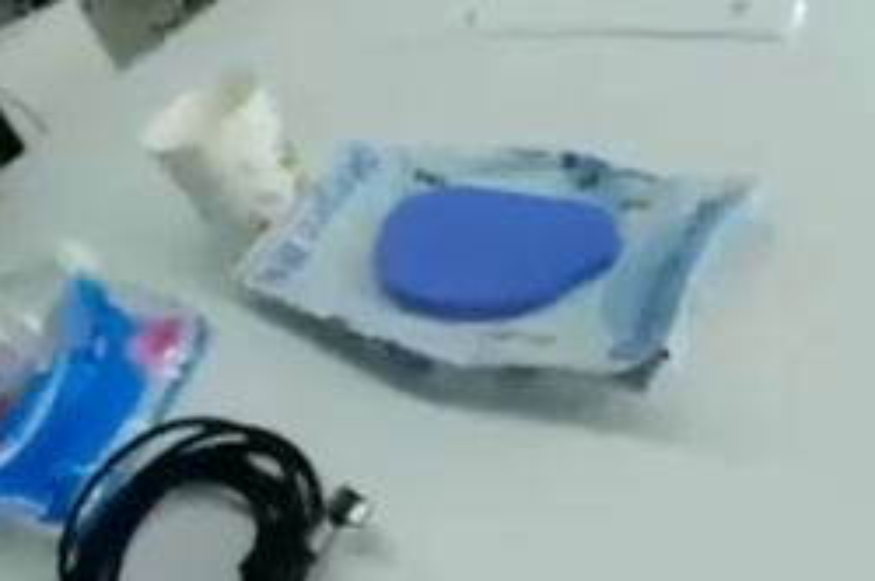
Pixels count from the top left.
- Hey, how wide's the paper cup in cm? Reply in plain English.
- The width of the paper cup is 6 cm.
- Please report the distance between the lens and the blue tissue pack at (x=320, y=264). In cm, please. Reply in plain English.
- The blue tissue pack at (x=320, y=264) has a depth from the camera of 34 cm.
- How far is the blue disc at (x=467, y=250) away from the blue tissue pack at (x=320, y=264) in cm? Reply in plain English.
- The blue disc at (x=467, y=250) and the blue tissue pack at (x=320, y=264) are 8 cm apart.
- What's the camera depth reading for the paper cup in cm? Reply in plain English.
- The camera depth at the paper cup is 32 cm.
